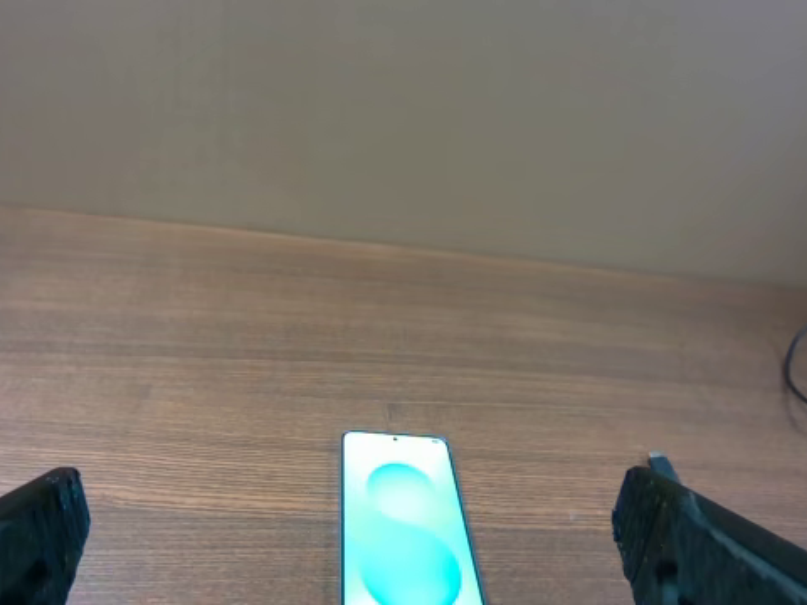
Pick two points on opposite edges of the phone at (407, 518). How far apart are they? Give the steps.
True size ≈ 6.9 cm
Endpoints: (342, 518), (464, 518)
Size in pixels = 464 - 342 = 122 px
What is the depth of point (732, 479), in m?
0.373
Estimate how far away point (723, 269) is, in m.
0.689
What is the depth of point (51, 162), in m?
0.559
